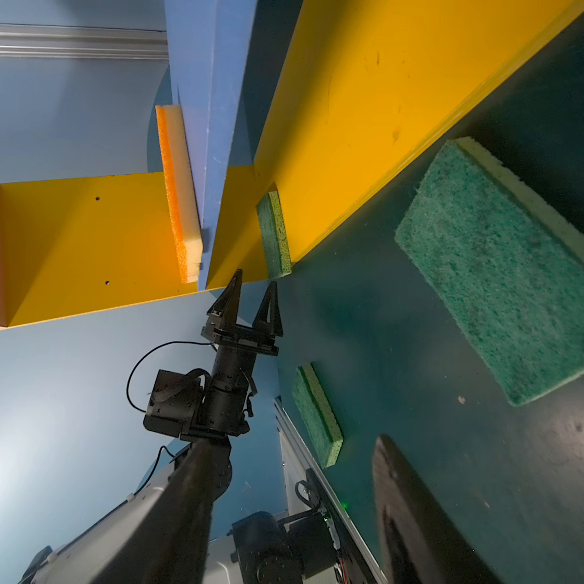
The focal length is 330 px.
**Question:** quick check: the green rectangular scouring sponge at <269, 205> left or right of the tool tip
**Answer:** That's left.

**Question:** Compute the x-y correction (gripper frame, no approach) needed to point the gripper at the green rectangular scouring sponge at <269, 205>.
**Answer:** Go 2.1 centimeters left and 5.5 centimeters down.

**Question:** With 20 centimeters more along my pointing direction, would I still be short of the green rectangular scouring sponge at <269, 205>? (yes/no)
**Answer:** Yes.

